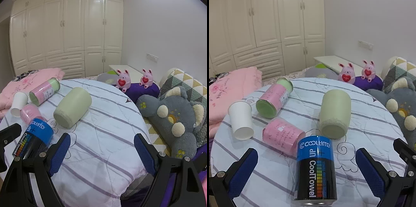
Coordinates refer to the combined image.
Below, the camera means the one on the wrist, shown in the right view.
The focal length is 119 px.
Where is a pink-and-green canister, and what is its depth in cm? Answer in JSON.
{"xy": [275, 96], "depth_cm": 30.5}
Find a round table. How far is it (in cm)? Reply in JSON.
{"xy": [366, 123], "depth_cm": 28.8}
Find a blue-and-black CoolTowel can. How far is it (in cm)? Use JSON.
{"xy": [316, 169], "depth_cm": 15.2}
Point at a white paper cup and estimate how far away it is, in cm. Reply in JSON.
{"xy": [241, 121], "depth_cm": 24.7}
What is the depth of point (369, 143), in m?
0.241
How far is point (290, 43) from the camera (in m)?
1.639
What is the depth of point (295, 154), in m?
0.218
